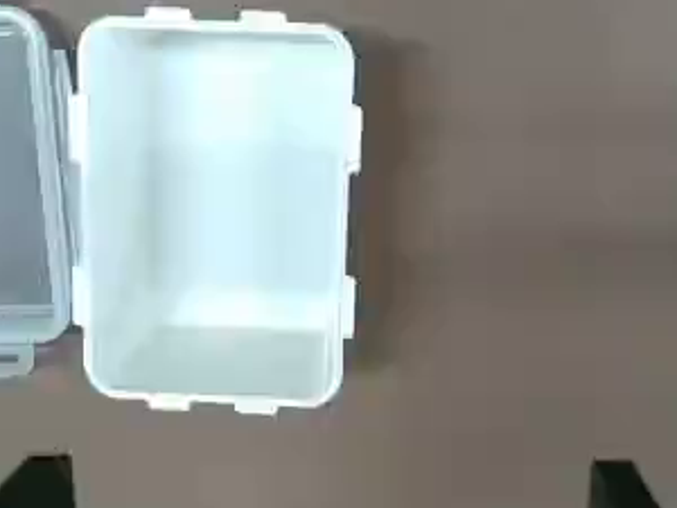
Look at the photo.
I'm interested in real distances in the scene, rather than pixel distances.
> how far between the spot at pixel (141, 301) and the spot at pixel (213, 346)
approximately 5.5 centimeters
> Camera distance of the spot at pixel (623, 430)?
approximately 61.7 centimeters
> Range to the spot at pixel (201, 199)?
approximately 59.3 centimeters
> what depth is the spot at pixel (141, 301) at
approximately 58.2 centimeters
